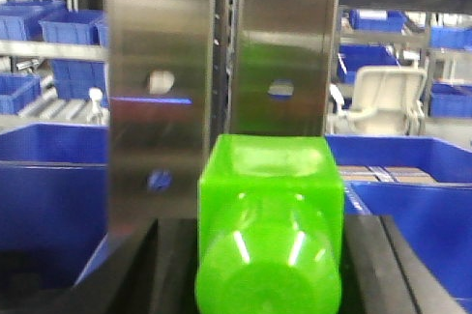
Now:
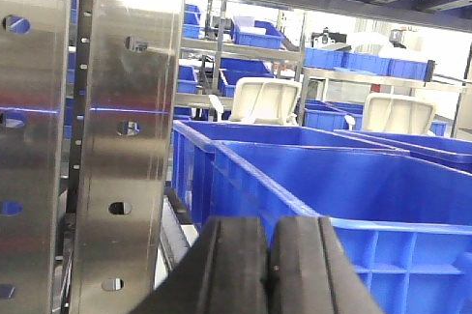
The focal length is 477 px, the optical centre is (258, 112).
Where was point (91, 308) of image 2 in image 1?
out of view
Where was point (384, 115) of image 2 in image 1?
out of view
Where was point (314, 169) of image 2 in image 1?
[454, 211]
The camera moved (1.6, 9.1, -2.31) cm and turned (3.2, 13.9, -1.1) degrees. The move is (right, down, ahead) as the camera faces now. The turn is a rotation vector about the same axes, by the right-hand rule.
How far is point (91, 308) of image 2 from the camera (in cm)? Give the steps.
In image 1: out of view, so can't triangulate
Depth ≈ 27.6 cm
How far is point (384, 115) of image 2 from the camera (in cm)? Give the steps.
In image 1: out of view, so can't triangulate
Depth ≈ 239.3 cm
